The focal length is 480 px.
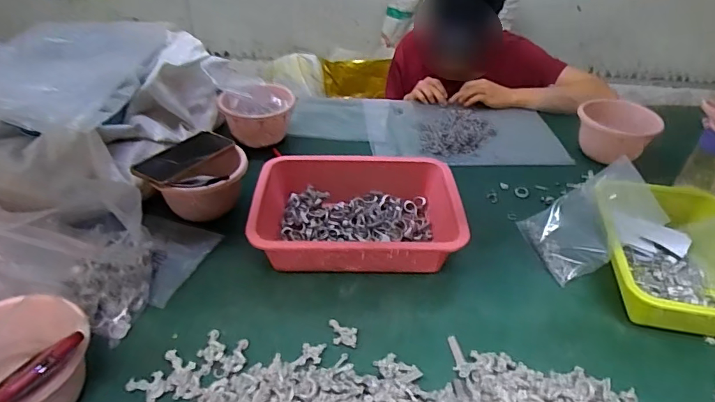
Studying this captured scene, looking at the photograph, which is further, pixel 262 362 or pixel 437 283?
pixel 437 283

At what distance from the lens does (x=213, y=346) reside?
1.887ft

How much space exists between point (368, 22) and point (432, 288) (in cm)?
154.8

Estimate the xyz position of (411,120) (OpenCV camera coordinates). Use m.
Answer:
(0.121, -0.181, 1.068)

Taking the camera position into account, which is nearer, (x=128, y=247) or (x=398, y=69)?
(x=128, y=247)

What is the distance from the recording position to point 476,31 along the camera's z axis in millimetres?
1200

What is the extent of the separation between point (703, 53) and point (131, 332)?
241.7 centimetres

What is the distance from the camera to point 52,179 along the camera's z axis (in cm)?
66.6

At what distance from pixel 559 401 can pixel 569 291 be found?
0.225 metres

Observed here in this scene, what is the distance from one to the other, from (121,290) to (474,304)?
46.4 cm

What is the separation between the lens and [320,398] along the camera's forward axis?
1.604 ft

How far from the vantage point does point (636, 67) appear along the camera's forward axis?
206.1cm

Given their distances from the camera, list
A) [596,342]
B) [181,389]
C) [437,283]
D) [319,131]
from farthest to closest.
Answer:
1. [319,131]
2. [437,283]
3. [596,342]
4. [181,389]

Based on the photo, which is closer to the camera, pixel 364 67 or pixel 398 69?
pixel 398 69

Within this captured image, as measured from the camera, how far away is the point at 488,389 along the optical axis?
511 millimetres

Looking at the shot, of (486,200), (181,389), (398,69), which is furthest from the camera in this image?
(398,69)

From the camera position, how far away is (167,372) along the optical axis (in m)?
0.545

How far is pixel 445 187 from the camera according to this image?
2.412 feet

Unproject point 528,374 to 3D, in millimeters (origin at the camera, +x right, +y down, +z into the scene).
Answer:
(197, 199, 547)

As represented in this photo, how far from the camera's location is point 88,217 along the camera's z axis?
0.678 m

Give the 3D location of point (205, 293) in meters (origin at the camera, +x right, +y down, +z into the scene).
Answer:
(-0.206, 0.125, 0.644)

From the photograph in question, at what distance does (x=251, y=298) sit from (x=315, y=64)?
4.575ft

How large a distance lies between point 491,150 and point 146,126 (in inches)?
25.40
